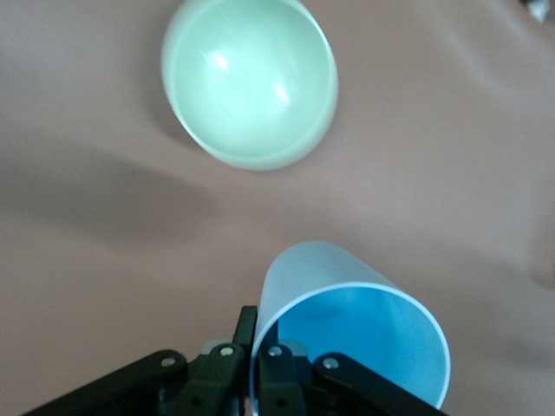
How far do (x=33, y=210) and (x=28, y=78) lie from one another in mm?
109

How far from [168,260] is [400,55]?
0.316 meters

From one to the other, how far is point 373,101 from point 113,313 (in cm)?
33.9

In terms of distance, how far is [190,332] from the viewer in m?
0.353

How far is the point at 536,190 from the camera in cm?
43.6

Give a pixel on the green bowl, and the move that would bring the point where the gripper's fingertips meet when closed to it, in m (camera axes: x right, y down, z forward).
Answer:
[250, 82], offset (-0.017, -0.180, 0.141)

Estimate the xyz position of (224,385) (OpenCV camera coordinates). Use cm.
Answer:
(-1.6, 4.9, 9.4)

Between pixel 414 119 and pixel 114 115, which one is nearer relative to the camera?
pixel 114 115

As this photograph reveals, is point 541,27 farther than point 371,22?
Yes

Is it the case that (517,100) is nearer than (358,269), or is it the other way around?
(358,269)

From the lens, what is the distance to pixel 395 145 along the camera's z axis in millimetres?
368

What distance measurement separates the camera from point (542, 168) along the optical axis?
16.93 inches

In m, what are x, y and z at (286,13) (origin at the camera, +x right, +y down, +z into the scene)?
(0.005, -0.157, 0.264)

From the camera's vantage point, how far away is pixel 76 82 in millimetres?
279

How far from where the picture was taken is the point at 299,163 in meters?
0.345

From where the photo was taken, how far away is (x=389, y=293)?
0.174 m

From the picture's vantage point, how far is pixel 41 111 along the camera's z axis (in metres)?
0.277

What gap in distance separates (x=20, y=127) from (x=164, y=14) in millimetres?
153
